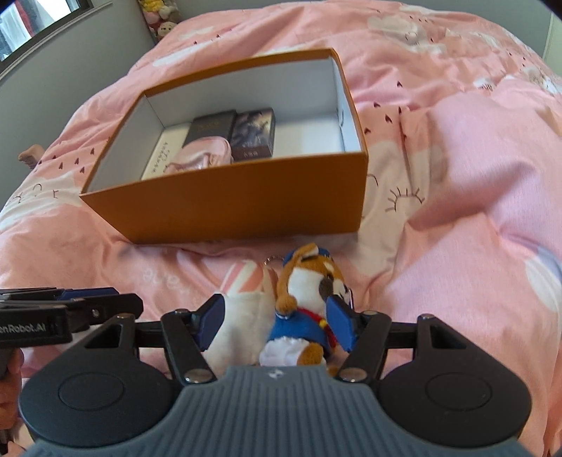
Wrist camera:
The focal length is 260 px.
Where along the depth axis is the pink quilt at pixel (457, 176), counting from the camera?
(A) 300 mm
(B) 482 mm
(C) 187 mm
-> C
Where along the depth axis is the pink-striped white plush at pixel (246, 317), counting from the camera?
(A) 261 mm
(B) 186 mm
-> B
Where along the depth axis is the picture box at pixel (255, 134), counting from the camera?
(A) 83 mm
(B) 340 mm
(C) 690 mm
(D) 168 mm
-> B
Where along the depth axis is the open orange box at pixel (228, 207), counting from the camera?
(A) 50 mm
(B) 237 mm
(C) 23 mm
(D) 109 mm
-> B
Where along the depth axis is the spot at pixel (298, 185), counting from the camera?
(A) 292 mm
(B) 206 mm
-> B
